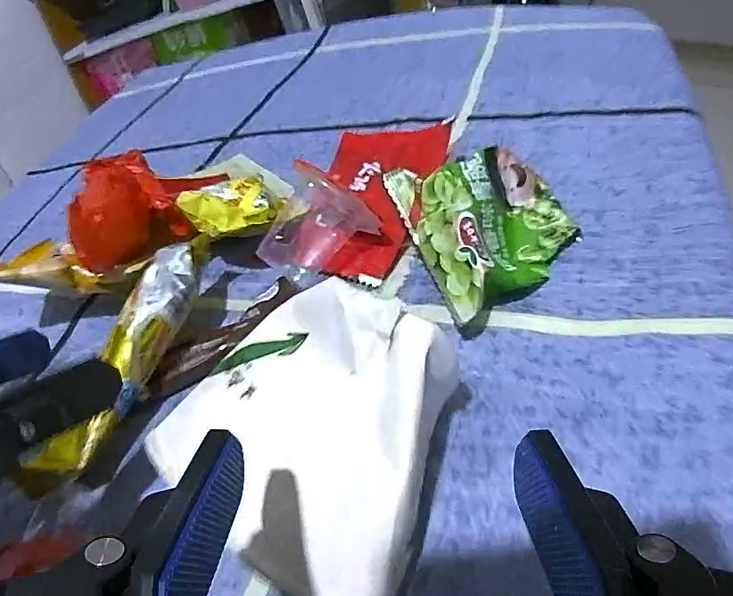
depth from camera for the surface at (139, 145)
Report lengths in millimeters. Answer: Depth: 423 mm.
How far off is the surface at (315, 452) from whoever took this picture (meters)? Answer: Estimated at 0.138 m.
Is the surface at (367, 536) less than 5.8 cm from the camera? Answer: no
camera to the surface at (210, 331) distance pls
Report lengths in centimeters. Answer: Depth: 22.6 cm.
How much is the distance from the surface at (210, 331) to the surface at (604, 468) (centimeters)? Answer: The distance is about 16.2 cm.
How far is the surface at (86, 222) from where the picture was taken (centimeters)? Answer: Close to 21.4 cm.
